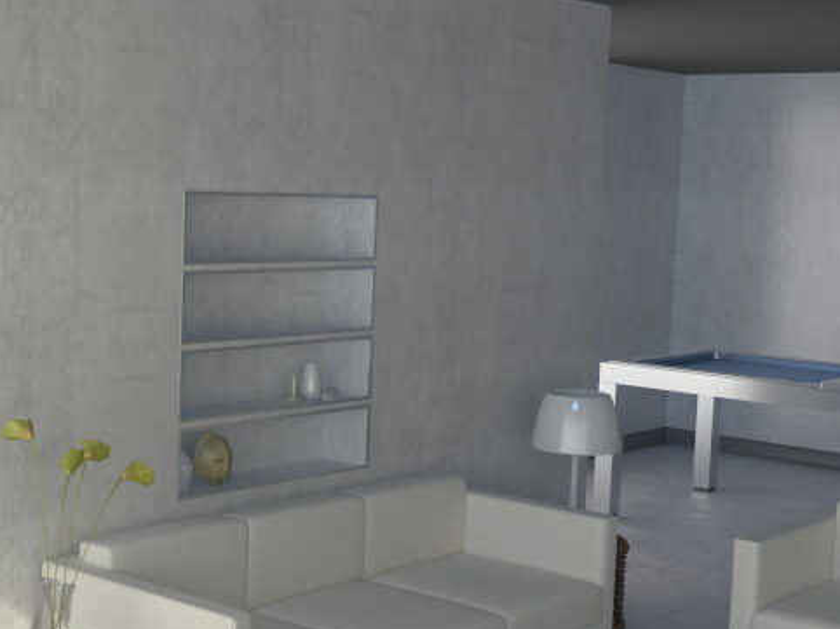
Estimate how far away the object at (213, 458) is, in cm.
518.1
